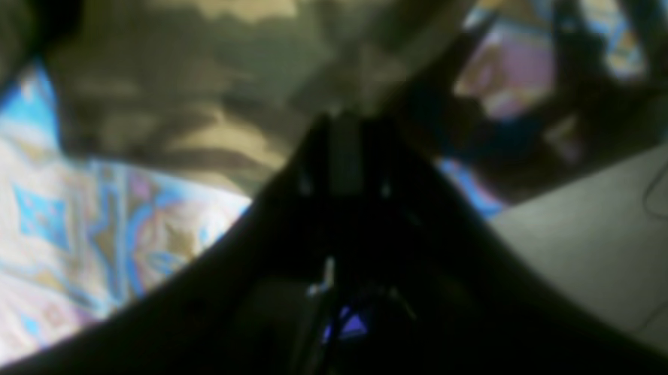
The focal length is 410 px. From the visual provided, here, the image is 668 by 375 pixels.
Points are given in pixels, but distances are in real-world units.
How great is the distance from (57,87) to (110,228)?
0.211ft

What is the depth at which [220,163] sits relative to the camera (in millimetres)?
164

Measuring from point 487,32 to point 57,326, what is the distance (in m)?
0.254

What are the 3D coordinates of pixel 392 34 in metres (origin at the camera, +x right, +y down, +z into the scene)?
(0.018, -0.047, 0.122)

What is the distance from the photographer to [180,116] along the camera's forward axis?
159mm

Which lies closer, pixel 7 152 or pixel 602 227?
pixel 602 227

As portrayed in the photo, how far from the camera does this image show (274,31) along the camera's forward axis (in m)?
0.133

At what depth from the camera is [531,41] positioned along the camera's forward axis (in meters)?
0.118

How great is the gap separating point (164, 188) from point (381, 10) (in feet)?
0.377

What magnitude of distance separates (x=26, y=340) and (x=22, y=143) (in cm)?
12.5

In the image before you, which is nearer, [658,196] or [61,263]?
[658,196]

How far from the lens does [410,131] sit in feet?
0.442

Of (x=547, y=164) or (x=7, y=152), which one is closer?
(x=547, y=164)

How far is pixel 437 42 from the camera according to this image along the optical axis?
12.5 centimetres

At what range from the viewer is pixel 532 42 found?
0.118 meters

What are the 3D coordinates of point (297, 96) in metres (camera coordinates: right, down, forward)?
(-0.012, -0.030, 0.135)

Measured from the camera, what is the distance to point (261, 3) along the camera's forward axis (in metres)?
0.133

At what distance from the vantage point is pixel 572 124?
12.5 centimetres

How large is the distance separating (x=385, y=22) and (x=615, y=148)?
3.26 inches

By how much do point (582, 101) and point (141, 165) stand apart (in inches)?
6.52

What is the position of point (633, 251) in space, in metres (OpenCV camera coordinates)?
(0.103, 0.022, 0.138)
